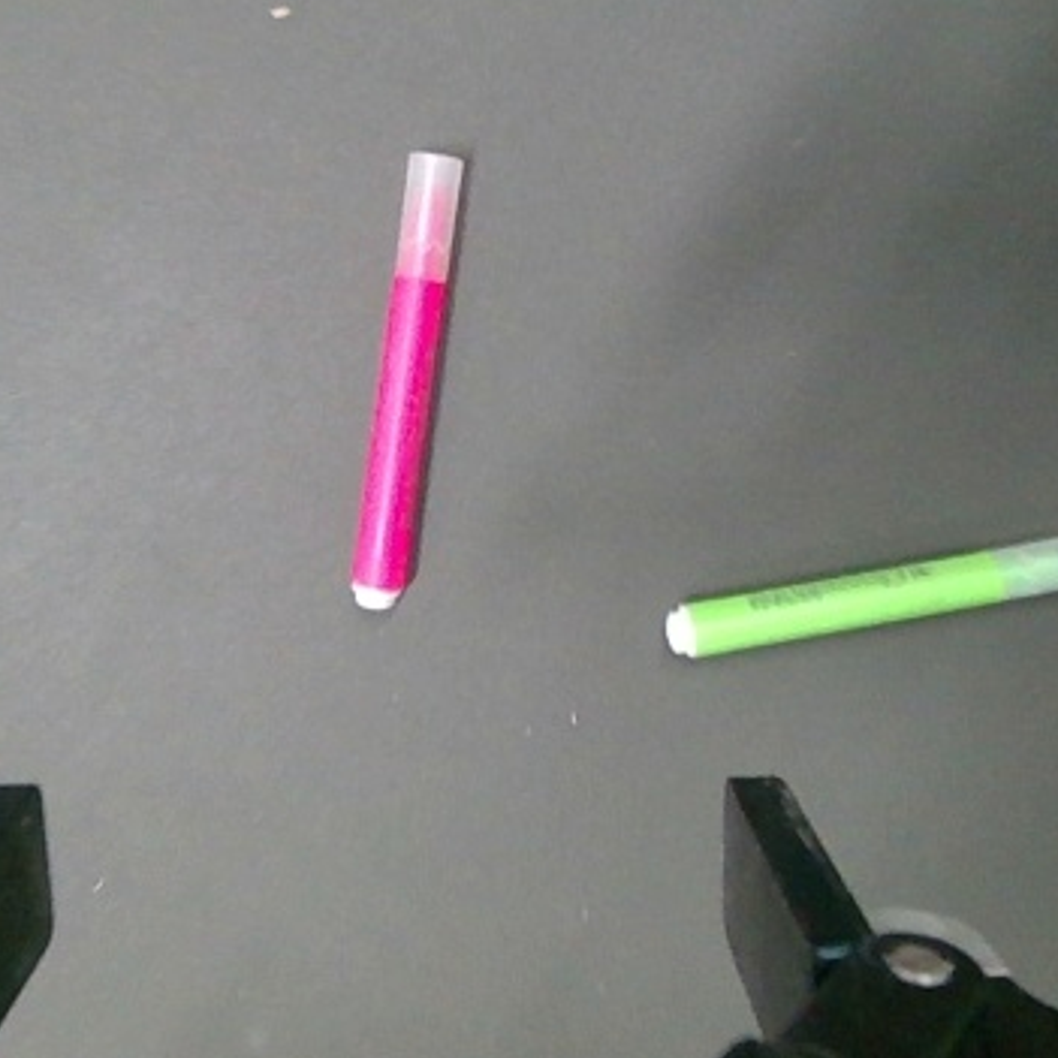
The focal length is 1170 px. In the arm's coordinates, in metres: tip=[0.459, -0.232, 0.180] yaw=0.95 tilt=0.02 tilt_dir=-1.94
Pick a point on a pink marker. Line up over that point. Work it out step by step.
Pink marker: pixel (408, 381)
Where the gripper would land: (446, 562)
Gap right in the image ≈ -0.009 m
Gap up in the image ≈ 0.056 m
Image right, in the arm's axes = (cos(yaw), sin(yaw)) = (cos(0.95), sin(0.95)) = (0.582, 0.813)
Image up, in the arm's axes = (-sin(yaw), cos(yaw)) = (-0.813, 0.582)
Move = gap right × image right + gap up × image up = -0.009 × (0.582, 0.813) + 0.056 × (-0.813, 0.582) = (-0.051, 0.025) m
Target = tip + move = (0.459, -0.232) + (-0.051, 0.025) = (0.408, -0.207) m
Distance to move = √((-0.051)² + 0.025²) = 0.057 m
Lined up to begin with (within 0.02 m)? 0.057 ≥ 0.02, so no
